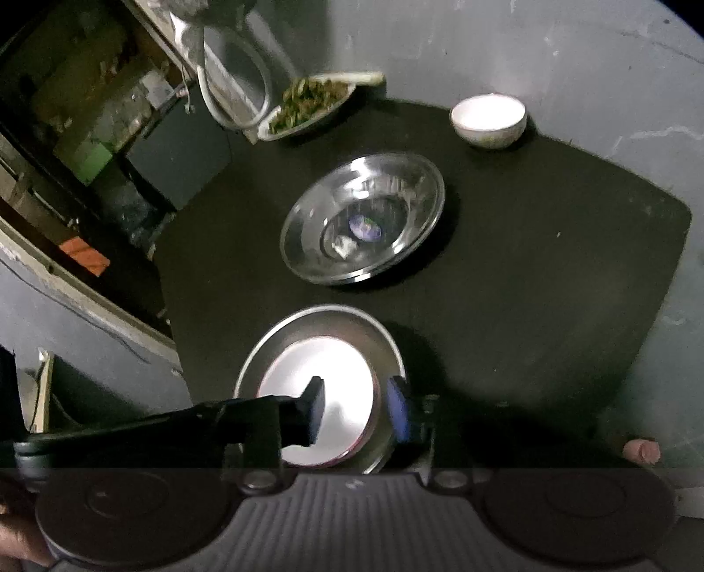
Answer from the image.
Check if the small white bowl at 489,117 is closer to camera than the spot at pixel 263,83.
yes
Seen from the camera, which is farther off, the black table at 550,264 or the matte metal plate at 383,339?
black table
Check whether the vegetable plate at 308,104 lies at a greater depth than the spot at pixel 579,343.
yes
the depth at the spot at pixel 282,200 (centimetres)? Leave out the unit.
40.9
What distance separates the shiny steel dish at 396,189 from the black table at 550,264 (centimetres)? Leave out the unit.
15.9
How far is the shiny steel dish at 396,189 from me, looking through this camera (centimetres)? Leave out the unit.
30.0
